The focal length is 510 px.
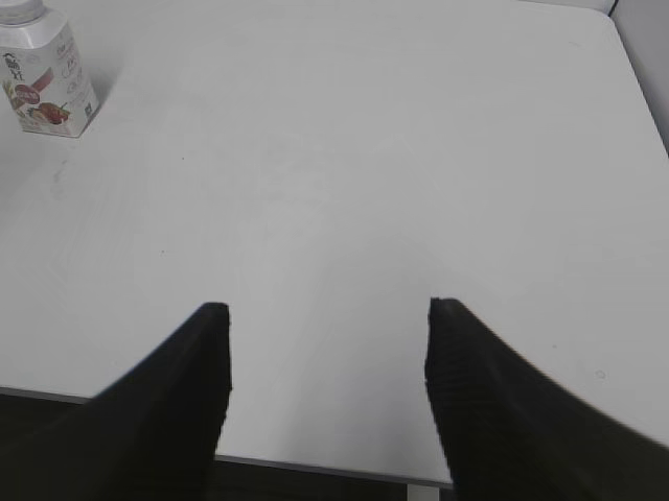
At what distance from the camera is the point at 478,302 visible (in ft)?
1.23

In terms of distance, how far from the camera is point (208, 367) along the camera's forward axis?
10.0 cm

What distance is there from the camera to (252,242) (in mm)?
394

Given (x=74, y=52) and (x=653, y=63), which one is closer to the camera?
(x=74, y=52)

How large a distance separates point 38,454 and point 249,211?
0.35 metres

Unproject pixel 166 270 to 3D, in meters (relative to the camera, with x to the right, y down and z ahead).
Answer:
(-0.123, 0.029, 0.372)

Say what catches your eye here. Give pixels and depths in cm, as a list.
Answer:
- bottle [48, 89]: 38.8 cm

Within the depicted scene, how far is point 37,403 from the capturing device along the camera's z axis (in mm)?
311

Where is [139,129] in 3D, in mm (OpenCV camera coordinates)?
(-174, -89, 454)

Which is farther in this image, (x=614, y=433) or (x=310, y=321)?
(x=310, y=321)

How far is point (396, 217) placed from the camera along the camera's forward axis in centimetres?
41.7

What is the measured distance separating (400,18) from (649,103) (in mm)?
281

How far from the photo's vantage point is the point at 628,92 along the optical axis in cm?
53.2

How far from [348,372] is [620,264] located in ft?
0.78

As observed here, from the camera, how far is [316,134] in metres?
0.47

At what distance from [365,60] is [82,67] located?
0.873ft

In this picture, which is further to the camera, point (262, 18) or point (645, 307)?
point (262, 18)

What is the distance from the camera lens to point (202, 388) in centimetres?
9.7
